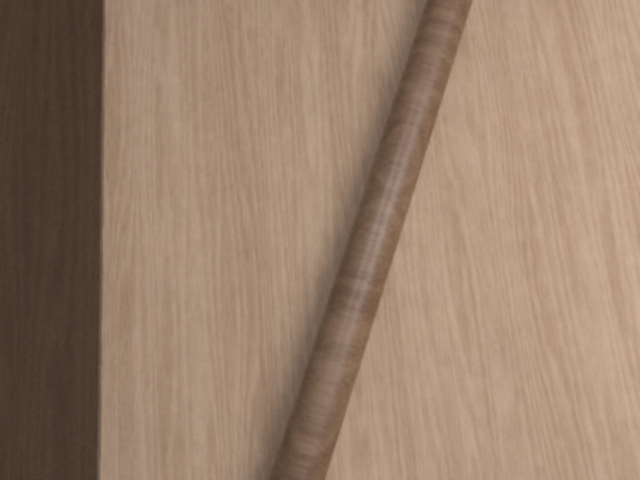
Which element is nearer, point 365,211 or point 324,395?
point 324,395

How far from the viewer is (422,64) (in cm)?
48.3

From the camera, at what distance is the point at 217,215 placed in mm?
480

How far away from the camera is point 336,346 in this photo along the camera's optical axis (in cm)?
42.9

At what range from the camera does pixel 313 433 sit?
0.414 metres

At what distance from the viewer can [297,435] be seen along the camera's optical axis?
0.415m

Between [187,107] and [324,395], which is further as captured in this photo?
[187,107]

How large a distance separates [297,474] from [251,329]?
82 mm

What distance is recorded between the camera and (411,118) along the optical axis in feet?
1.547

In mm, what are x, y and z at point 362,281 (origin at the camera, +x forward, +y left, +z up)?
(440, -21, -20)

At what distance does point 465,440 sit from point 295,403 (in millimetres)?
85

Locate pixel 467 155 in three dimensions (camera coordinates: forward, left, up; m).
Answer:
(0.492, -0.080, 0.046)

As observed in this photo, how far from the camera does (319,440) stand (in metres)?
0.414

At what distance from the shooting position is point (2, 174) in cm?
120.5

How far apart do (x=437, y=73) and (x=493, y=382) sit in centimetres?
16.5

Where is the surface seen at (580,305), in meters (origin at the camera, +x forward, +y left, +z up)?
(0.462, -0.133, -0.033)

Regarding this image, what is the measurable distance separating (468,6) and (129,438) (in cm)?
29.3

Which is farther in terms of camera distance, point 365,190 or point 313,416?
point 365,190

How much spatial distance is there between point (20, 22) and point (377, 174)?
98.3cm

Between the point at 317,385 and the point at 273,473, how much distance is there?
4.5 centimetres

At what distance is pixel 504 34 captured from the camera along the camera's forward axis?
1.703 ft

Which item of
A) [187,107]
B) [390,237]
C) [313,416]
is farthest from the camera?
[187,107]

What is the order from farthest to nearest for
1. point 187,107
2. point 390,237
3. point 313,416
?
1. point 187,107
2. point 390,237
3. point 313,416
